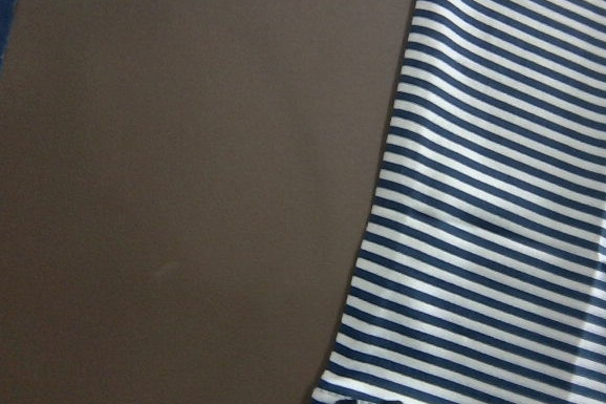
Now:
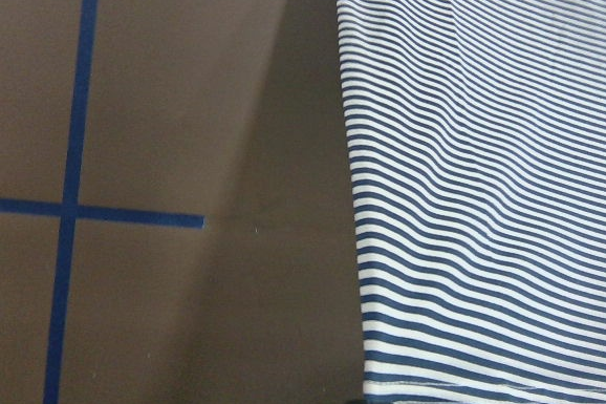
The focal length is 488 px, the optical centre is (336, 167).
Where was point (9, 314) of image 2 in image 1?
out of view
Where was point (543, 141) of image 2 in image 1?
out of view
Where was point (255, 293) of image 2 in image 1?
out of view
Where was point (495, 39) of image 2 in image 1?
out of view
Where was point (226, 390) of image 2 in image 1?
out of view
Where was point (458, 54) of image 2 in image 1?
out of view
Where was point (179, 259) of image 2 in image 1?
out of view
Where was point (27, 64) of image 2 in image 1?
out of view
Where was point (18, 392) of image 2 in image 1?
out of view
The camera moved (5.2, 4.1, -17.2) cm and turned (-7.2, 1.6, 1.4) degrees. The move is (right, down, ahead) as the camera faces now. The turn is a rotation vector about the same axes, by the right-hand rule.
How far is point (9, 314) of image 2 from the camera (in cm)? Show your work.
In image 1: out of view, so can't triangulate
Depth ≈ 30.8 cm
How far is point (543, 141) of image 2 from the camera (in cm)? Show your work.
In image 1: out of view, so can't triangulate
Depth ≈ 31.1 cm
